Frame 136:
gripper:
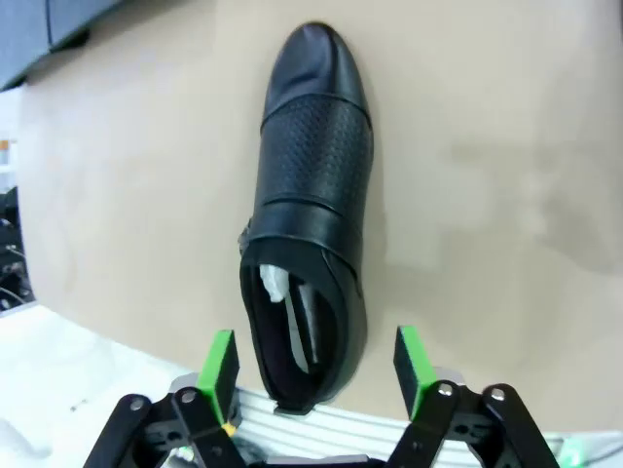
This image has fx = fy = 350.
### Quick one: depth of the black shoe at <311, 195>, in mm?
203 mm

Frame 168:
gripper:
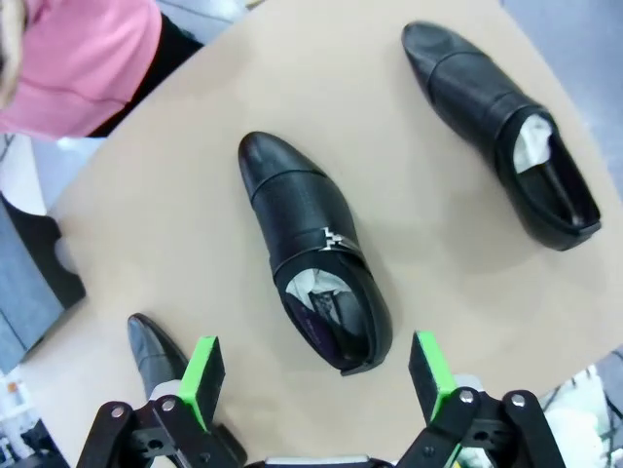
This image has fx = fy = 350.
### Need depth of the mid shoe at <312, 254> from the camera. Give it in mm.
302 mm

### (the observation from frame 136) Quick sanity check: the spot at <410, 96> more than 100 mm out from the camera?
Yes

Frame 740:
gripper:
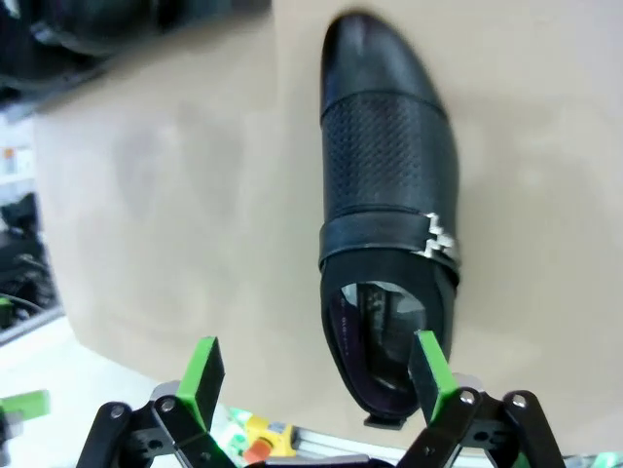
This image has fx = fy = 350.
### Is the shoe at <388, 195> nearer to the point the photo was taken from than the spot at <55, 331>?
Yes

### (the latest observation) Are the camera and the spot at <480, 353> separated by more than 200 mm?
Yes

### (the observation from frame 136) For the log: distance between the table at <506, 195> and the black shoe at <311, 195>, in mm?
140 mm

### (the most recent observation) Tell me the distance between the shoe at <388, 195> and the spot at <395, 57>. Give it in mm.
93 mm

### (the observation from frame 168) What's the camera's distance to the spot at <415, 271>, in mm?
364 mm

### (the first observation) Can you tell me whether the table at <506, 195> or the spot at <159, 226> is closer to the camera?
The table at <506, 195>

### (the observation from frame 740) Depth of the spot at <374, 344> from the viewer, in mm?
215 mm

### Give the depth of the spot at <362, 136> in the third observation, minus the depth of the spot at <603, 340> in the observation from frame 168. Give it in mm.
-100 mm

